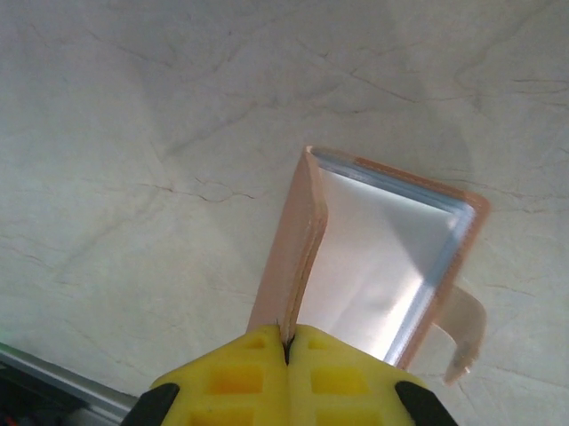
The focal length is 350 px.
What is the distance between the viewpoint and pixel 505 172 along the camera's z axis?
141 mm

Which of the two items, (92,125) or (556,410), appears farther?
(92,125)

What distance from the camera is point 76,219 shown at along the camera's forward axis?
9.03 inches

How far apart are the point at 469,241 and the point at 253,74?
0.126 metres

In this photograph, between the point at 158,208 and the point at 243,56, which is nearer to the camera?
the point at 243,56

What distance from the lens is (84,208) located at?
0.225 m

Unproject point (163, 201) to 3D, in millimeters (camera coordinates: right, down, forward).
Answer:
(-68, -8, 202)

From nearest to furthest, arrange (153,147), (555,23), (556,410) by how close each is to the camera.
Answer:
(555,23)
(556,410)
(153,147)

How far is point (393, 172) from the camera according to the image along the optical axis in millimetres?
156

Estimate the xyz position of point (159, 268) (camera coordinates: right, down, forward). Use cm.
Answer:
(-7.4, 3.3, 21.3)

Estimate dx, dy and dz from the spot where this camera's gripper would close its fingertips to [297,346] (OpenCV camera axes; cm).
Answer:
(0.2, -0.6, -1.6)

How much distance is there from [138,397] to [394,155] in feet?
0.756

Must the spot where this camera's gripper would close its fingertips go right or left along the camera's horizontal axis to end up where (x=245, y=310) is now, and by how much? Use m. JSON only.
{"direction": "left", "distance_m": 0.021}

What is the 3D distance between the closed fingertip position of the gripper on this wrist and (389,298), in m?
0.089

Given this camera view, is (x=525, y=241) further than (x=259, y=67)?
No

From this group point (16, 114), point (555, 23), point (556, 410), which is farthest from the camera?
point (16, 114)

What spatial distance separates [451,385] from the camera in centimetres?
16.5

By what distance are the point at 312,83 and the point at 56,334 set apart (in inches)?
10.04

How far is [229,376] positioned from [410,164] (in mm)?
120

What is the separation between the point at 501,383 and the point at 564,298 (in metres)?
0.047

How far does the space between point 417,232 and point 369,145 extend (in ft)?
0.146

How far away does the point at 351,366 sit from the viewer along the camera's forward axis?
69 mm

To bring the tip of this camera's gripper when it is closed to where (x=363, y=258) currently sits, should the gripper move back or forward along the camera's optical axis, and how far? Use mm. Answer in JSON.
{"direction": "forward", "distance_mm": 73}

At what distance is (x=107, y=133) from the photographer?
20.8cm

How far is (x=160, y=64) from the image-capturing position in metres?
0.187

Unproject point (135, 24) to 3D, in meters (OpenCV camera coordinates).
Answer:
(-0.078, -0.103, 0.187)

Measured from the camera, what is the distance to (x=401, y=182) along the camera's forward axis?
0.156 meters
